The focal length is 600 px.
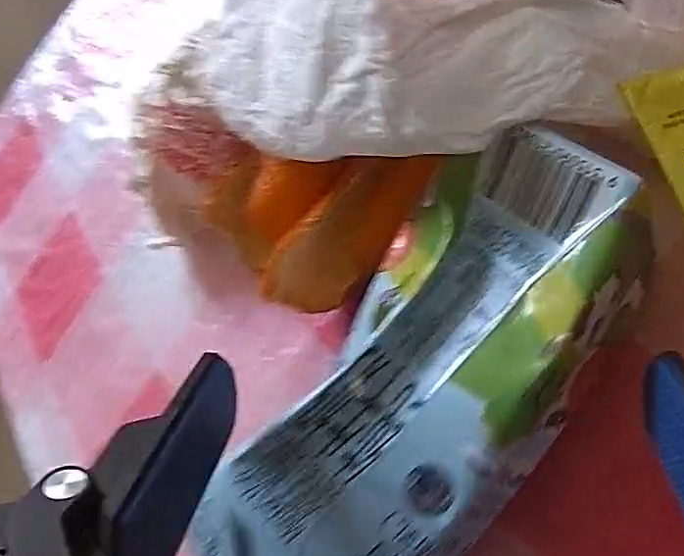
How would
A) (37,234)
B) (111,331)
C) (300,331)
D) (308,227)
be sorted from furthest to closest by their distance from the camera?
(37,234) → (111,331) → (300,331) → (308,227)

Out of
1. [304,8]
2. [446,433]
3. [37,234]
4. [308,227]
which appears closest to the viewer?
[446,433]

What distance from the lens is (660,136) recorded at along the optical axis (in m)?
0.121

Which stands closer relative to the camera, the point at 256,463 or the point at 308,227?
the point at 256,463

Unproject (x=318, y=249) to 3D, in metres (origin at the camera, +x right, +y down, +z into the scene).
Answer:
(-0.006, -0.008, 0.168)

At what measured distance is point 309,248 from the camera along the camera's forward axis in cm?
16.8

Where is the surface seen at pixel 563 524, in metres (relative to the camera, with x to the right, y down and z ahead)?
(0.053, 0.064, 0.136)

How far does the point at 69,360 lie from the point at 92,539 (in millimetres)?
196

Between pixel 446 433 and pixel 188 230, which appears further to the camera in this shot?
pixel 188 230

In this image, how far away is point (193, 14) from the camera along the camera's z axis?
27.8 centimetres

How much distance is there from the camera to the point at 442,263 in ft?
0.431

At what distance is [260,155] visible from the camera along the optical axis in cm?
18.8

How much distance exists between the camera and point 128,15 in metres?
0.313

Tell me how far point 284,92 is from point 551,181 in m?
0.071

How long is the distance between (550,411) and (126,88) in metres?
0.260

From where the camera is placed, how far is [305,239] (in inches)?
6.62

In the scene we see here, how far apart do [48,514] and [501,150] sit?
0.114 m

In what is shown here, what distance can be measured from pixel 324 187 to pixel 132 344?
113 mm

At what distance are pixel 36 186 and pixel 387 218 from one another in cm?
23.9

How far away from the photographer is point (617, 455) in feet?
0.439

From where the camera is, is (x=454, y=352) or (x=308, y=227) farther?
(x=308, y=227)

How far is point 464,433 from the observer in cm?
11.4

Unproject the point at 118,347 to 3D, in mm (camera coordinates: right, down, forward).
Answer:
(-93, 30, 237)
